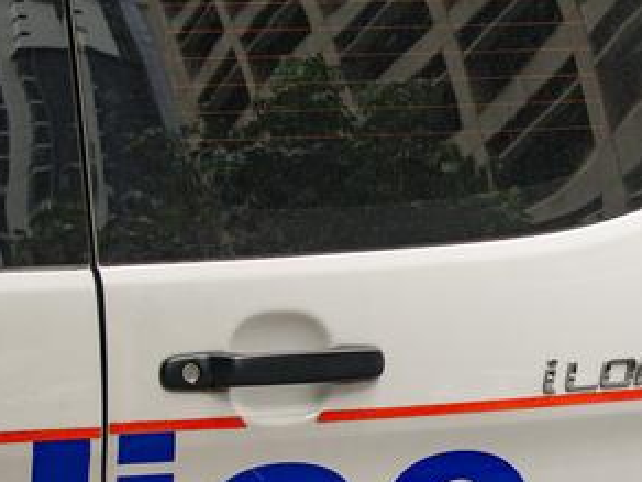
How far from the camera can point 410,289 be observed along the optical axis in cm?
274

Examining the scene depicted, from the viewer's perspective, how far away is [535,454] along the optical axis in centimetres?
280

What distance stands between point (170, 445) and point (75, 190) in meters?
0.28

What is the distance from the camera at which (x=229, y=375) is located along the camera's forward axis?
268 centimetres

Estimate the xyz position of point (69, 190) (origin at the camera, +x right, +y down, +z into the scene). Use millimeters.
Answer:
(-256, -51, 2691)

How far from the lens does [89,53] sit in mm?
2713

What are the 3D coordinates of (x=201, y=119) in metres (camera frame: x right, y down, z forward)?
(-0.12, -0.12, 2.73)

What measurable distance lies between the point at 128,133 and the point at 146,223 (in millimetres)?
95

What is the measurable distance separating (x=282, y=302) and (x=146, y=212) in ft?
0.55

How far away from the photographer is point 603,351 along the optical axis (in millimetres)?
2799

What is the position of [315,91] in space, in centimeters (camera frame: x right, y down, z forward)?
(-1, -16, 275)

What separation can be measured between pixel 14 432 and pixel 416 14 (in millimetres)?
615

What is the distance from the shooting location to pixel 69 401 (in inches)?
104

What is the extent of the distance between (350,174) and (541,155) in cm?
21

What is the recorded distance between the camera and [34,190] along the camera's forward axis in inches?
106

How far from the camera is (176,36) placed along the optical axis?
274cm

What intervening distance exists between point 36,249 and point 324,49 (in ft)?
1.22

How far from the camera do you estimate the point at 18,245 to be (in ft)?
8.76
